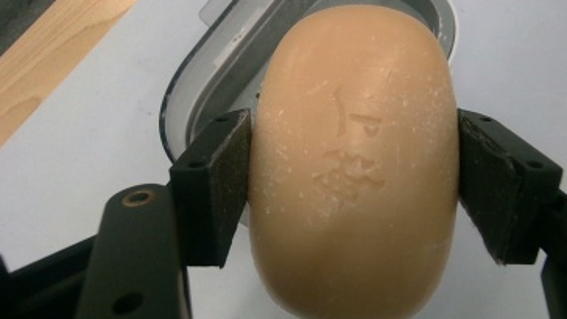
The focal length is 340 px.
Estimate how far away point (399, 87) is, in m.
0.088
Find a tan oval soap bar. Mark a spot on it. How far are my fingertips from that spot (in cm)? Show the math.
Where the fingertips would meet: pixel (343, 127), depth ≈ 10.8 cm
Tan oval soap bar: pixel (352, 184), depth ≈ 8.2 cm
Ahead = object depth - fingertip depth = 8.2 - 10.8 = -2.6 cm
Right of the fingertips ≈ 0.1 cm
Down from the fingertips ≈ 1.5 cm
Total distance = √(ahead² + right² + down²) = √((-2.6)² + 0.1² + 1.5²) = 3.0 cm
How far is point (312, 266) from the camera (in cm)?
8.4
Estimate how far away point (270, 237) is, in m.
0.088
